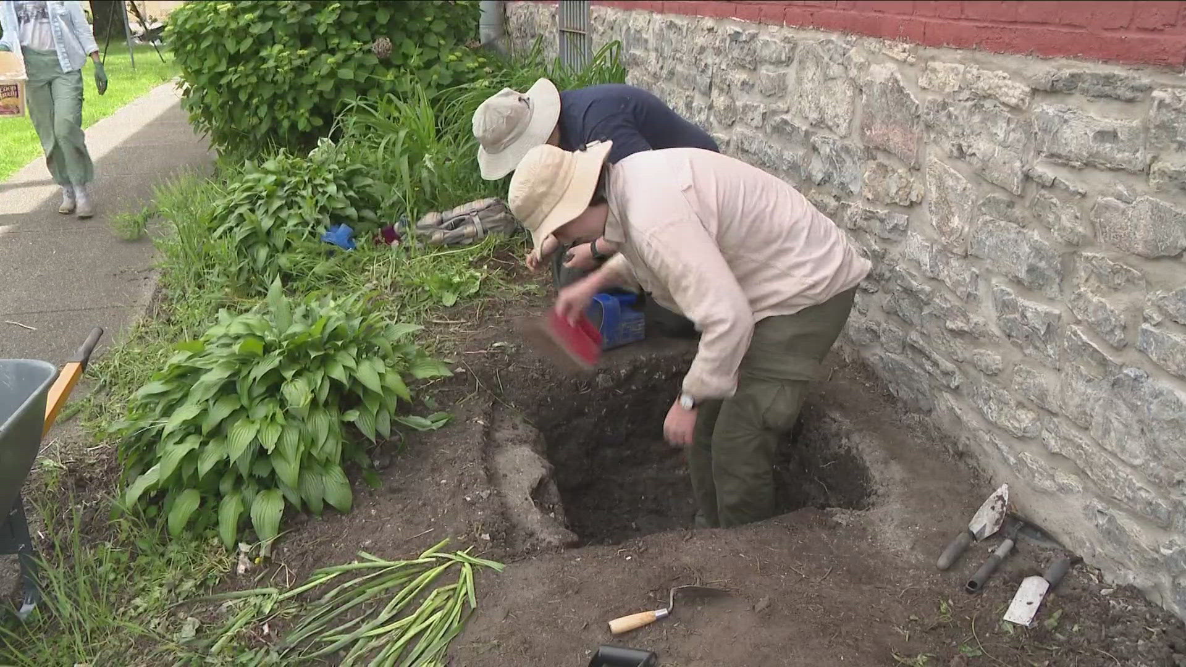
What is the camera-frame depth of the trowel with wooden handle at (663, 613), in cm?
246.5
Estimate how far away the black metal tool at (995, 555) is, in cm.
259.2
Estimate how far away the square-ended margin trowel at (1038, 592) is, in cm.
249.8
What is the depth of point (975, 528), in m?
2.752
